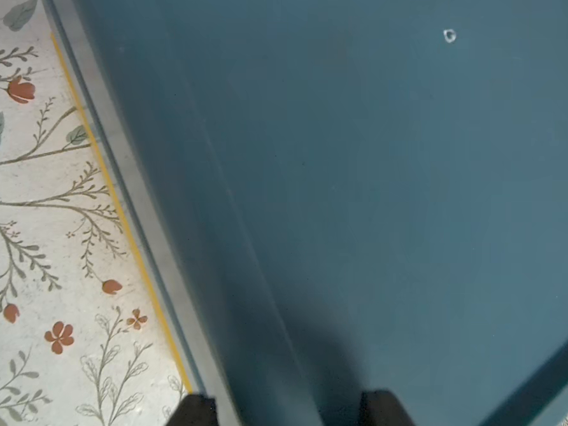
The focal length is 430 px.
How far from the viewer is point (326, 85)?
10.3cm

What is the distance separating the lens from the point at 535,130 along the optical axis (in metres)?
0.129

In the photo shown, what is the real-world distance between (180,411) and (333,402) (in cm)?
3.3

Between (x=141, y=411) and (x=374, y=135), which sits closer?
(x=374, y=135)

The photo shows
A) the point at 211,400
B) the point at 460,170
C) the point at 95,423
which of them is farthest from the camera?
the point at 95,423

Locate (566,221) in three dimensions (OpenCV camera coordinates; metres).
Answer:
(0.088, 0.002, 0.130)

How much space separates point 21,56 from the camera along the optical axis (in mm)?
275

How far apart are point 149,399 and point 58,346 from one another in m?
0.064

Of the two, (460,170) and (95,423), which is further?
(95,423)

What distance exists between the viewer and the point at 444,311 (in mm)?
111

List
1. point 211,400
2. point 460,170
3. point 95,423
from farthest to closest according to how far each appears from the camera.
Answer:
point 95,423 > point 460,170 > point 211,400

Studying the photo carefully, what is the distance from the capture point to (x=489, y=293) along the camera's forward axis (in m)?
0.117

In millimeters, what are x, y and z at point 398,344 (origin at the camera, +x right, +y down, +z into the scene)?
(28, 29, 105)

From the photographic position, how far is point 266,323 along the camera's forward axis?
0.284 feet

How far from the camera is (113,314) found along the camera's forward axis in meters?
0.286

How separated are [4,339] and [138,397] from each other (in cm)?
8.5

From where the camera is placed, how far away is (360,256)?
103 mm

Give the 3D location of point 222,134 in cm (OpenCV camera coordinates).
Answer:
(-1.3, -1.6, 9.3)

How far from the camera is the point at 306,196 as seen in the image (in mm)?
99

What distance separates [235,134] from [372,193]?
0.037m

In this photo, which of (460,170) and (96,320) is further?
(96,320)

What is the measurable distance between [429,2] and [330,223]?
6.8 cm
